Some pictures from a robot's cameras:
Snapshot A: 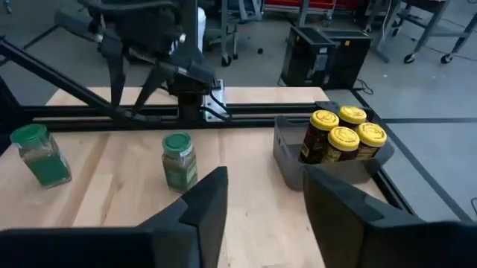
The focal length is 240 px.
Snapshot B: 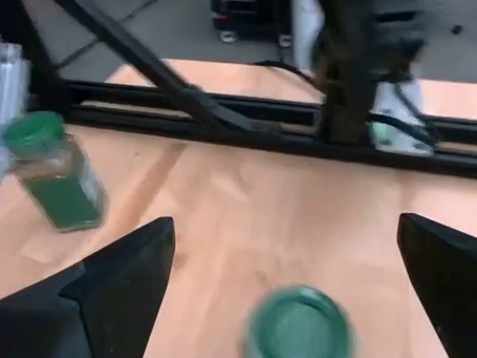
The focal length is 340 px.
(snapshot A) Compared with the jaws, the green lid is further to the left in the image.
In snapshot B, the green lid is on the left.
